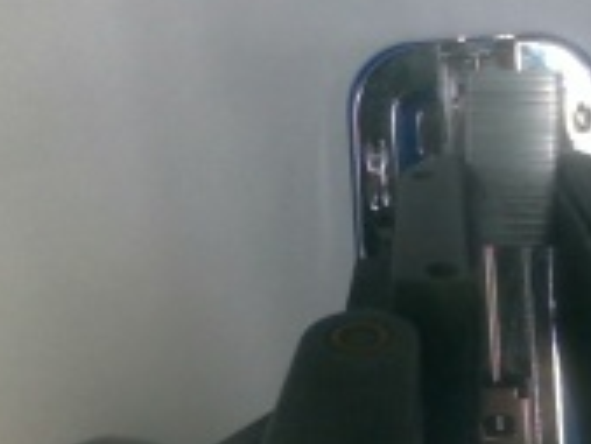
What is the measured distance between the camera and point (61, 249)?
0.193 metres

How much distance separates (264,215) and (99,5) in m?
0.064

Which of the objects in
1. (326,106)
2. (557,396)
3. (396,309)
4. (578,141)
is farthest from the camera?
(326,106)

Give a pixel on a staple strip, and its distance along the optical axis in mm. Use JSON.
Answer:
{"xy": [512, 159], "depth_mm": 97}

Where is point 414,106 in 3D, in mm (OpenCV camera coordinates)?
(25, -24, 157)

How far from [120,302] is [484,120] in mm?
117

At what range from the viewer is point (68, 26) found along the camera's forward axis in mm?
192

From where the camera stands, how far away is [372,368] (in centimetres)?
6.6

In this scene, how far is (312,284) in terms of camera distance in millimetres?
179

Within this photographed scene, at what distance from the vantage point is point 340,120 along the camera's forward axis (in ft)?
0.581

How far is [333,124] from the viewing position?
0.177 m

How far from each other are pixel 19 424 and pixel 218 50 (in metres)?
0.099

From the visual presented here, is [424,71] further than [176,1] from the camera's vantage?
No

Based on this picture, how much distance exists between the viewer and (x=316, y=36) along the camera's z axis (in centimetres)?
17.8

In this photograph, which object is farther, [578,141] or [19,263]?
[19,263]

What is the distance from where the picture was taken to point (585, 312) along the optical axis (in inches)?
3.21

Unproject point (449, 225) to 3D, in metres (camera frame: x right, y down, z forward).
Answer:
(0.017, 0.000, 0.084)
